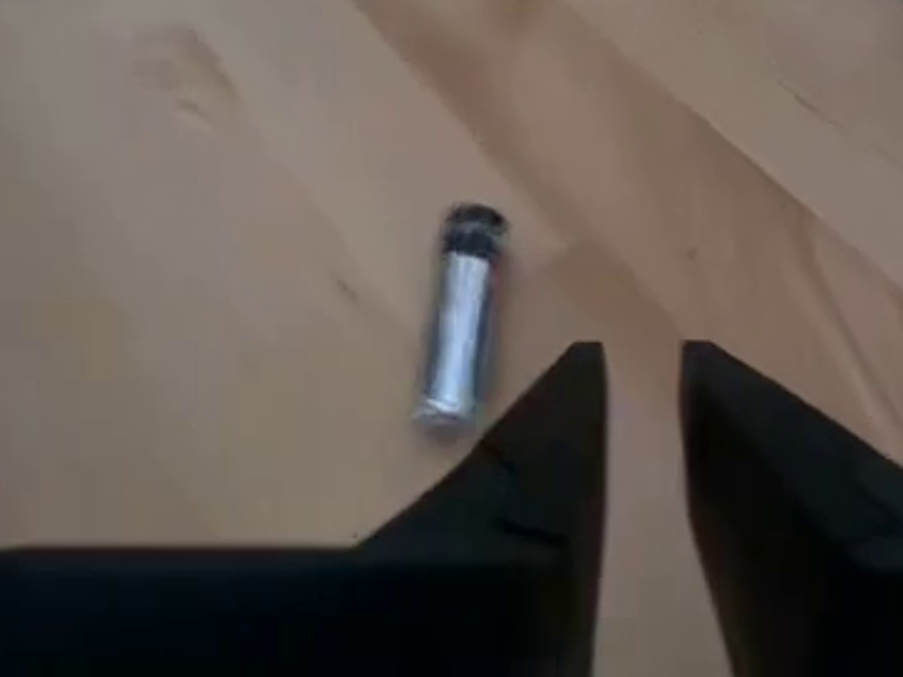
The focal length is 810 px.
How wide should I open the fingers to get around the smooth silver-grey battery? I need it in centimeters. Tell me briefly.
Maybe 1.3 cm.
